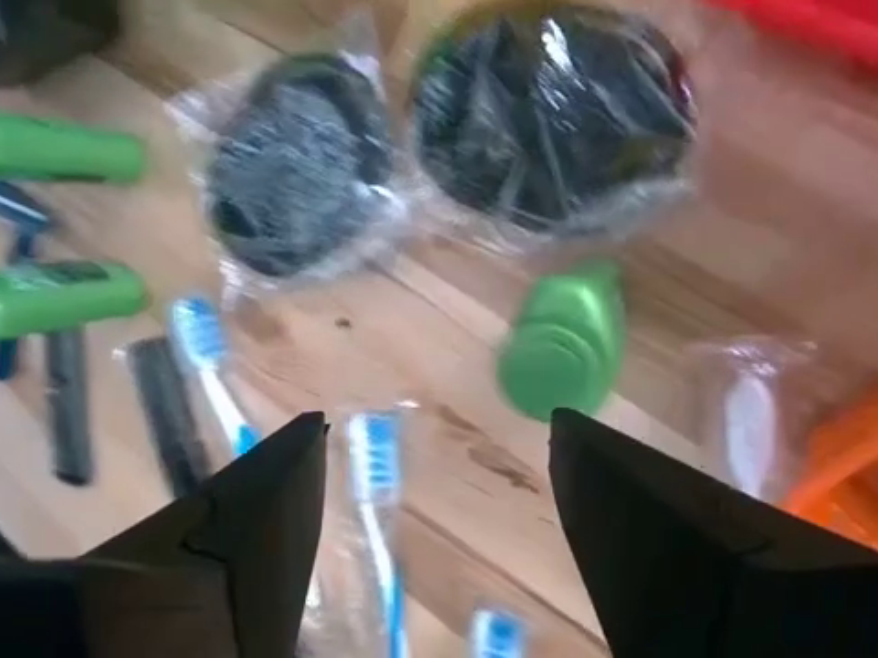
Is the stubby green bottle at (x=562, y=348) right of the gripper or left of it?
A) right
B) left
A
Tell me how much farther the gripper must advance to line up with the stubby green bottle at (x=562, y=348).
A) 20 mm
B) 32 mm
A
